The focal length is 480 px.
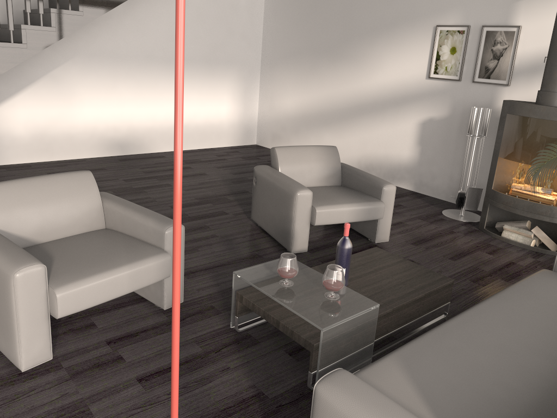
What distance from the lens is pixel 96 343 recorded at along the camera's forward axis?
8.12 feet

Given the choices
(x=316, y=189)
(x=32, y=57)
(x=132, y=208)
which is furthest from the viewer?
(x=32, y=57)

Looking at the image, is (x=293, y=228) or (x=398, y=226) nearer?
(x=293, y=228)

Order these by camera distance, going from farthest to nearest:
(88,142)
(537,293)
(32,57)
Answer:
(88,142), (32,57), (537,293)

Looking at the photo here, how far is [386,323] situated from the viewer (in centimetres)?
253

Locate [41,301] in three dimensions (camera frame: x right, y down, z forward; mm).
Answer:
(-1062, 496, 2157)

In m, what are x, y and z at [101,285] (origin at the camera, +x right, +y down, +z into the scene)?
(-0.85, 0.46, 2.31)

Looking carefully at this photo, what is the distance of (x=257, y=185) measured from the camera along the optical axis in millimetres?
4191

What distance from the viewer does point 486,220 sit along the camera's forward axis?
4.56m

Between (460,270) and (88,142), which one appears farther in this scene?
(88,142)

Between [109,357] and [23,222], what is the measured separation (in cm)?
89

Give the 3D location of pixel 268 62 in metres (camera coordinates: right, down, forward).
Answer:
(-0.16, -2.03, 7.64)

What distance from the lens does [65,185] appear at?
9.32ft

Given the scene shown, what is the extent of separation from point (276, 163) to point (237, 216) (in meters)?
0.70

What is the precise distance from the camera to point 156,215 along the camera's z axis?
280 cm

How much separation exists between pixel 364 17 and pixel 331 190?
3.04m

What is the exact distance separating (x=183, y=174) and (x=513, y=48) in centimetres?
385

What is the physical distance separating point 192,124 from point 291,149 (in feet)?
11.1

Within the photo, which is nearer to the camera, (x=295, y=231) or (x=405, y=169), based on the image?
(x=295, y=231)

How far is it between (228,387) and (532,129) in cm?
332

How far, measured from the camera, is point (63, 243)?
2683mm

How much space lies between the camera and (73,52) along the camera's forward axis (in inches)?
232

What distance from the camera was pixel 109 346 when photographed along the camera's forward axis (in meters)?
2.46
